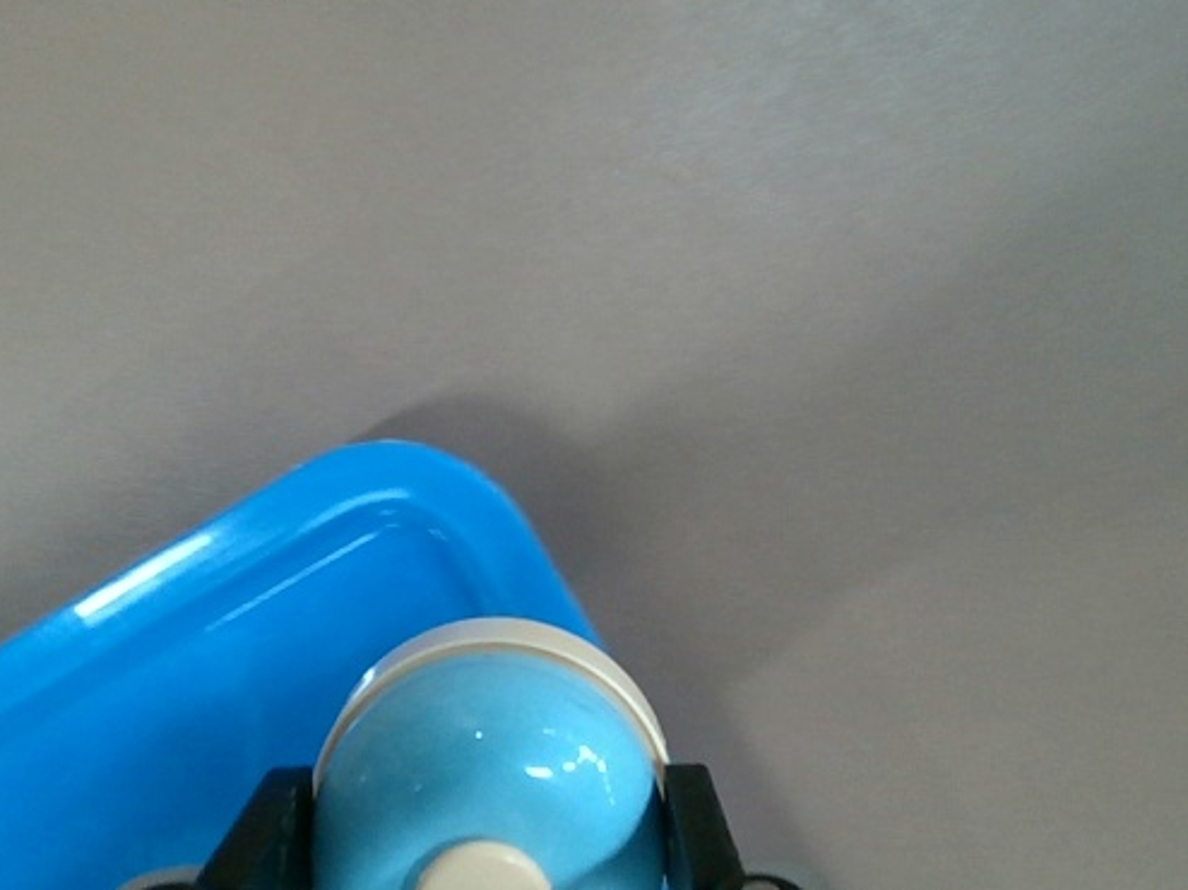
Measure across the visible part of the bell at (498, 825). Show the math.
True span ≈ 5.4 cm
Endpoints: (313, 825), (660, 825)
Apparent span = 660 − 313 = 347 px
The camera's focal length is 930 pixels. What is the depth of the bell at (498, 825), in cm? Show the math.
Distance from the camera = focal length × true span ÷ apparent span = 930 × 5.4 ÷ 347 = 14.5 cm
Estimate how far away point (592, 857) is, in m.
0.136
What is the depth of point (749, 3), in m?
0.222
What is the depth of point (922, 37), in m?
0.223
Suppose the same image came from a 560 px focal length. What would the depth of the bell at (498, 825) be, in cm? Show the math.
Distance from the camera = focal length × true span ÷ apparent span = 560 × 5.4 ÷ 347 = 8.7 cm
